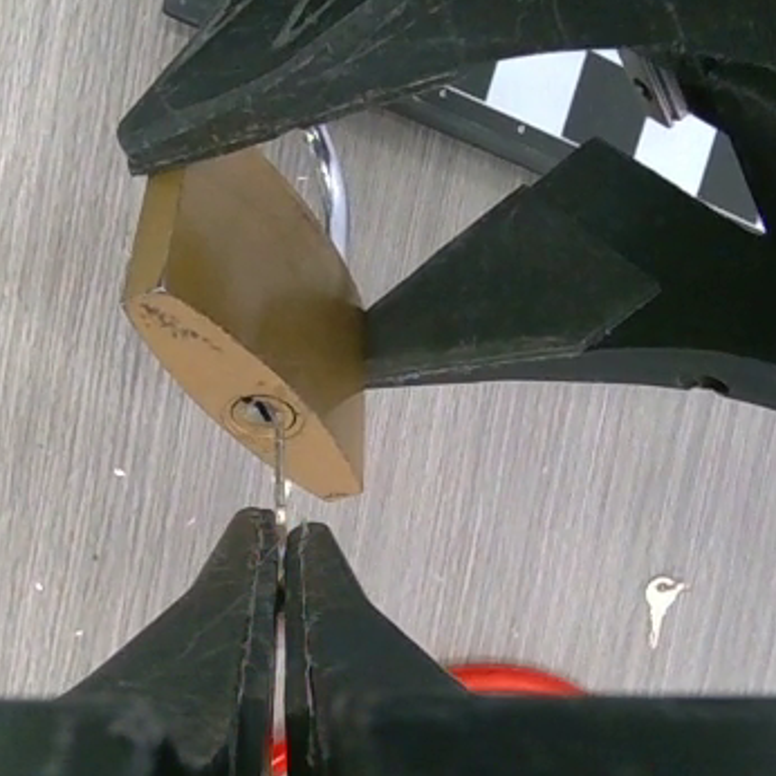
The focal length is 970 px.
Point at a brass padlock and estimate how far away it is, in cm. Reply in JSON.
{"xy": [238, 288], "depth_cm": 16.7}
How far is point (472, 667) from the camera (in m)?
0.416
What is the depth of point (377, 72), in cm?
13.9
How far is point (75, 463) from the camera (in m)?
0.346
